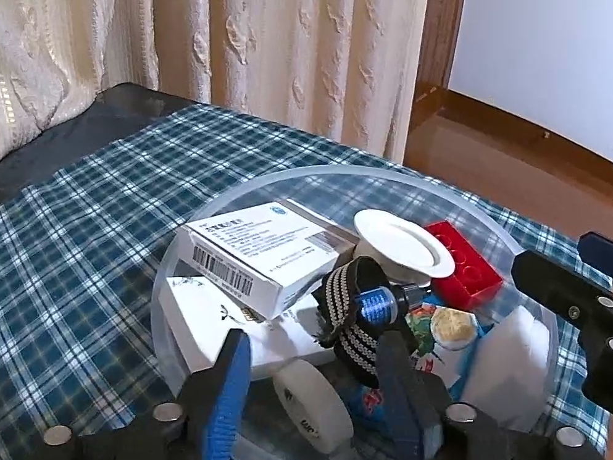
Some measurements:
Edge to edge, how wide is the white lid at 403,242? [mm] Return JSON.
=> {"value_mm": 58}
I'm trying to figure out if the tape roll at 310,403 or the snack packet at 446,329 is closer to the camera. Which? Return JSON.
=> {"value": "tape roll"}
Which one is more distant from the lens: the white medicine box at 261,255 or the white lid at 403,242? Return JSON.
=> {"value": "white lid"}
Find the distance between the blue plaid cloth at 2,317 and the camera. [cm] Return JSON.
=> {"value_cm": 19.0}
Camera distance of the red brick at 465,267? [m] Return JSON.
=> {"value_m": 0.224}
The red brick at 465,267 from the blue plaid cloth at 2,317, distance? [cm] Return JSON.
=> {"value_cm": 30.8}
